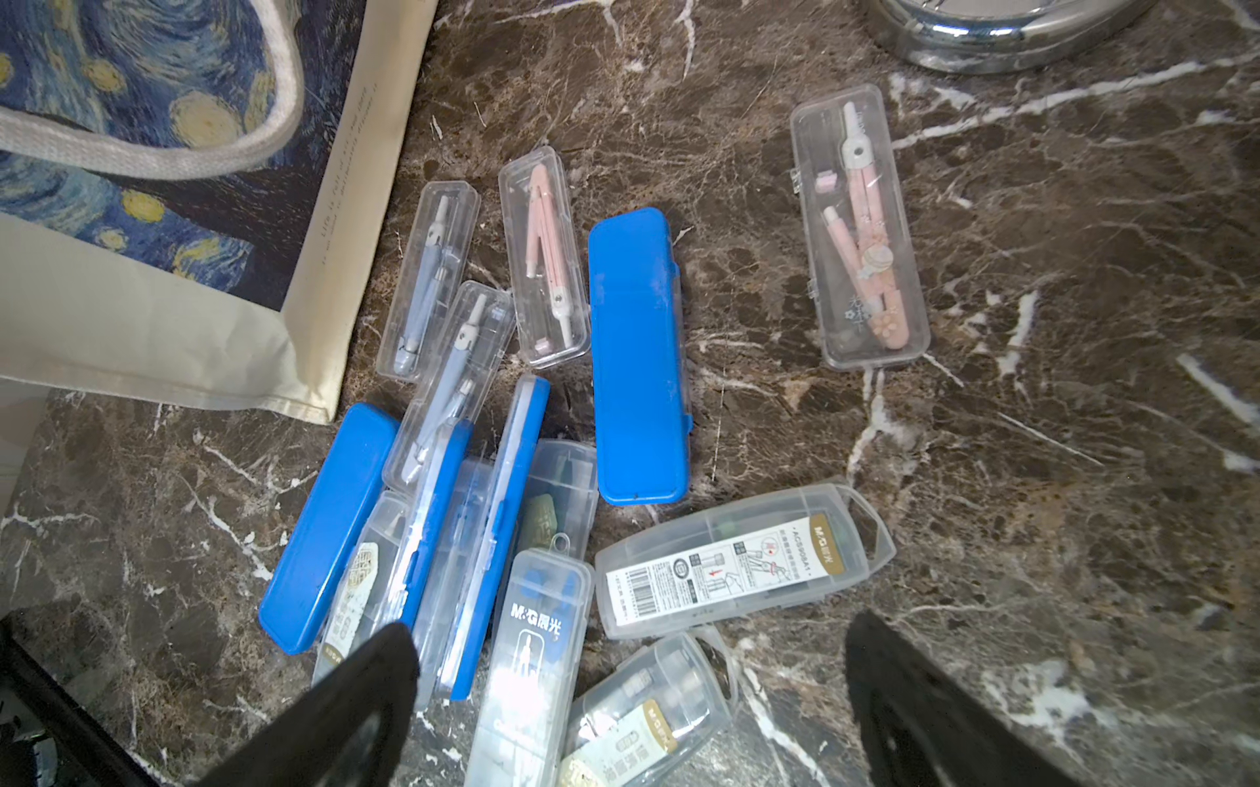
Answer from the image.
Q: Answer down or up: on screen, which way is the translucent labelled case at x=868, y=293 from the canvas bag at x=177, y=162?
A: Down.
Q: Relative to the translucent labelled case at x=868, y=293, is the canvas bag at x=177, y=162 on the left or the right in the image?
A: Left.
